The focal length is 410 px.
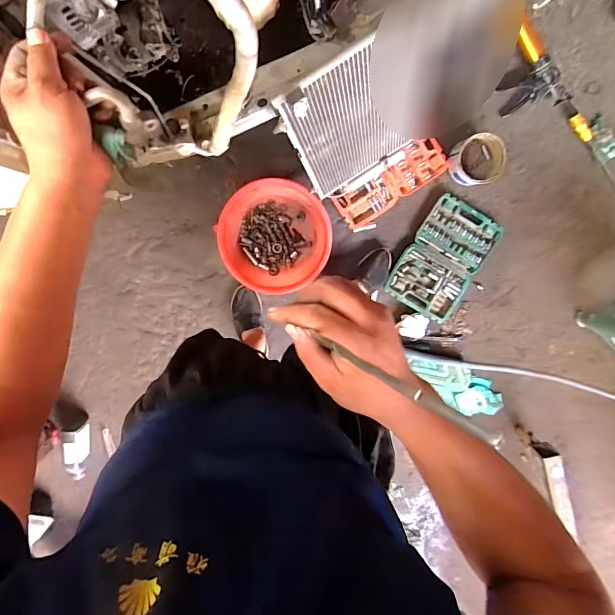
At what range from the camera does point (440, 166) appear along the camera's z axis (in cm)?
135.8

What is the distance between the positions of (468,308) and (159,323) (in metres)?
1.120

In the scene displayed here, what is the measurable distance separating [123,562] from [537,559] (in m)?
0.354

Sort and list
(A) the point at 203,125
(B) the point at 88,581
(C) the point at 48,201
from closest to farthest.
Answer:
1. (B) the point at 88,581
2. (C) the point at 48,201
3. (A) the point at 203,125

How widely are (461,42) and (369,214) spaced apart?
23.63 inches

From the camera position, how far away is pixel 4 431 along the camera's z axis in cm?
34.0

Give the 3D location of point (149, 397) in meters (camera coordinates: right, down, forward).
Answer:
(-0.241, 0.132, 0.626)

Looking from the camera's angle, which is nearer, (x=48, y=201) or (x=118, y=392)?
(x=48, y=201)

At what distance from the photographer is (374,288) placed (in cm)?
145.0

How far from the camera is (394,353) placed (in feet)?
1.215

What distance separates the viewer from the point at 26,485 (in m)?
0.362

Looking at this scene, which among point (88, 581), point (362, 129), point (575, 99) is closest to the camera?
point (88, 581)

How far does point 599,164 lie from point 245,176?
1172mm

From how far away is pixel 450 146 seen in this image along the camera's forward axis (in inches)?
54.40

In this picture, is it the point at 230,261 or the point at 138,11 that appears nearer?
the point at 138,11

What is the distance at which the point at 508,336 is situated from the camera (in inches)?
60.73

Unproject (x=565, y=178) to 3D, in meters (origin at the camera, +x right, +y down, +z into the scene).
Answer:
(0.799, -0.411, 1.279)

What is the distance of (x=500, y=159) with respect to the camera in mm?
1305

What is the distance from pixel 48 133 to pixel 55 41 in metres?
0.102

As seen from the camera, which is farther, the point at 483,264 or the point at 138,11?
the point at 483,264

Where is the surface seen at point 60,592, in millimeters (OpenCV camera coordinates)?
(-129, 146, 221)

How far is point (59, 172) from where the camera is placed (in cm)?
33.9

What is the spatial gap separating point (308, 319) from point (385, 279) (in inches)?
45.04
